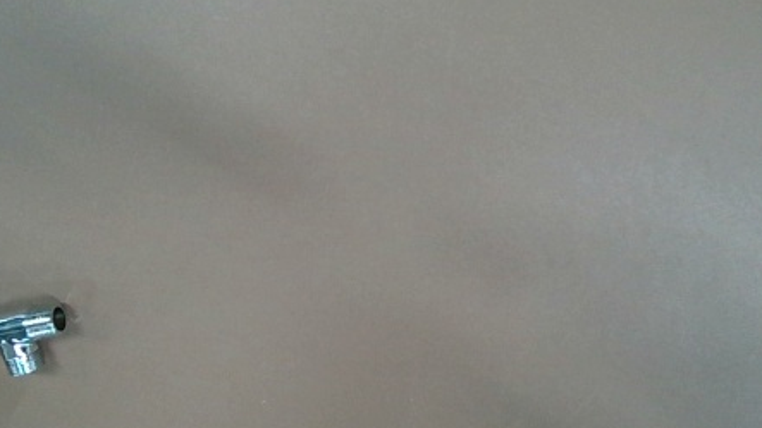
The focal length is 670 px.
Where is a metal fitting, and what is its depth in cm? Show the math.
Pixel: (12, 332)
Opposite edges: (8, 313), (13, 375)
Apparent size = sqrt((13 - 8)^2 + (375 - 313)^2) = 62 px
True size: about 3.6 cm
Depth = focal length * true size / apparent size = 670 * 3.6 / 62 = 38.9 cm
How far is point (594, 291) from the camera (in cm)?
37.9
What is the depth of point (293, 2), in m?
0.352
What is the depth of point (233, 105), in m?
0.364
